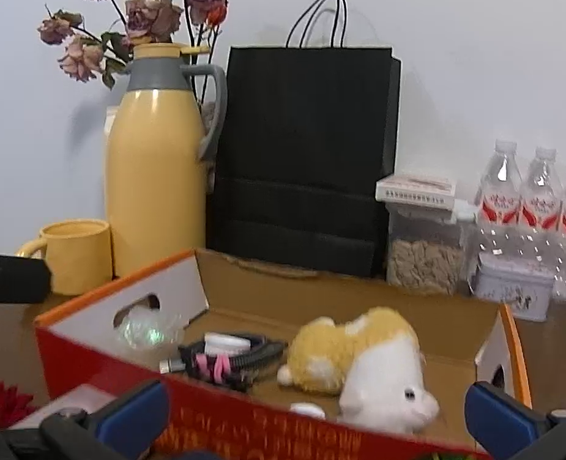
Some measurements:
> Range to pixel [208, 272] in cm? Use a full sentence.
Pixel [208, 272] has a depth from the camera of 48.8 centimetres.
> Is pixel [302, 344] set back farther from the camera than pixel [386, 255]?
No
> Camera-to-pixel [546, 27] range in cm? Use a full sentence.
The range from the camera to pixel [546, 27] is 55.5 centimetres.
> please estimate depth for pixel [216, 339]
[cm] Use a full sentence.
The camera sees pixel [216, 339] at a depth of 37.2 centimetres.
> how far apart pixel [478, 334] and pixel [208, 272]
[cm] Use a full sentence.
Pixel [208, 272] lies at a distance from pixel [478, 334] of about 28.6 centimetres.
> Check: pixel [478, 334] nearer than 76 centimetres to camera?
Yes
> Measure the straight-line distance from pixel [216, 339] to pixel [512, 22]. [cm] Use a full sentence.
Between pixel [216, 339] and pixel [512, 22], the distance is 60.7 centimetres.
